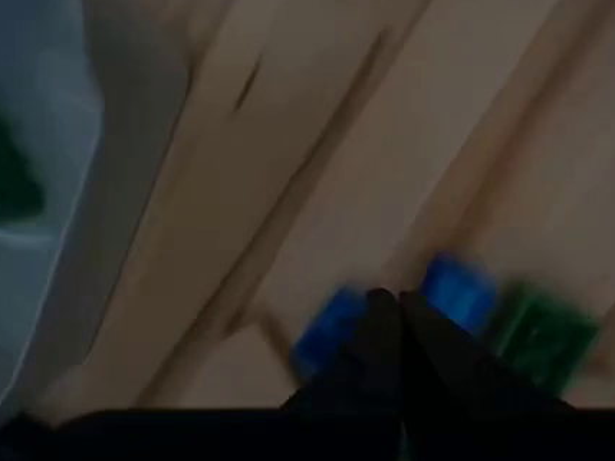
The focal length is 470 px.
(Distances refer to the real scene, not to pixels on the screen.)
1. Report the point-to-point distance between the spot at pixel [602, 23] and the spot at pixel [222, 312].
0.205 metres
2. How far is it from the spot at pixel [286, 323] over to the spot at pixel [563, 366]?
0.122 metres
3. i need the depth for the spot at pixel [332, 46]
0.194 metres
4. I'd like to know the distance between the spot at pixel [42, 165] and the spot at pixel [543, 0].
0.230 metres
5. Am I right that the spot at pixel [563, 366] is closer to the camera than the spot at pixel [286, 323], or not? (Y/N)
Y
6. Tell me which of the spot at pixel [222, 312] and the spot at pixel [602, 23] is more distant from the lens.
the spot at pixel [222, 312]
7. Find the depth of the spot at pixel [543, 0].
0.173 metres
